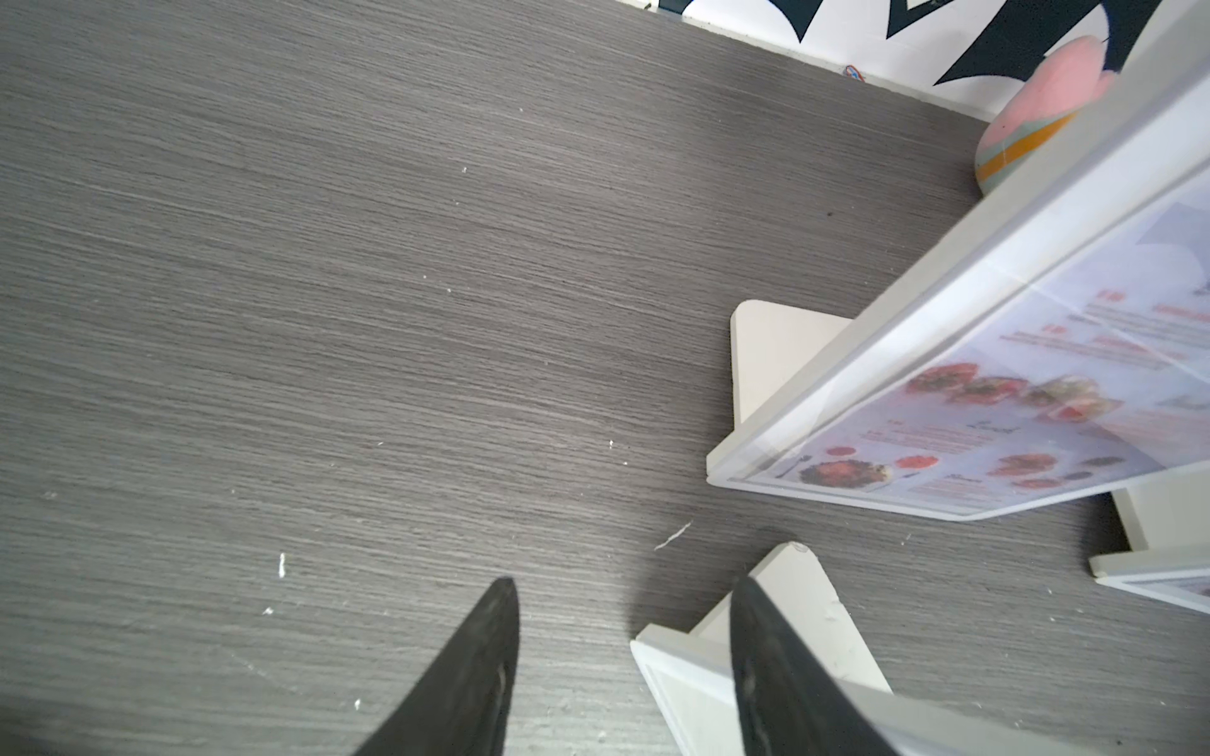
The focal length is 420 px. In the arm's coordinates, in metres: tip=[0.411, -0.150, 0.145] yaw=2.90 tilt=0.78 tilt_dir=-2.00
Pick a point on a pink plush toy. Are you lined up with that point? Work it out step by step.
Pink plush toy: pixel (1069, 80)
Where the gripper would land, going straight down: (571, 546)
Offset right in the picture ~ 0.289 m
Offset up in the picture ~ 0.248 m
Picture right, in the arm's axes = (cos(yaw), sin(yaw)) = (cos(2.90), sin(2.90)) = (-0.971, 0.239)
Picture up, in the arm's axes = (-sin(yaw), cos(yaw)) = (-0.239, -0.971)
Move = offset right * picture right + offset up * picture up = 0.289 * (-0.971, 0.239) + 0.248 * (-0.239, -0.971) = (-0.340, -0.172) m
New position = tip + move = (0.411, -0.150) + (-0.340, -0.172) = (0.071, -0.322) m
Length of the move = sqrt((-0.340)**2 + (-0.172)**2) = 0.381 m
Lined up (within 0.02 m)? 0.381 >= 0.02, so no
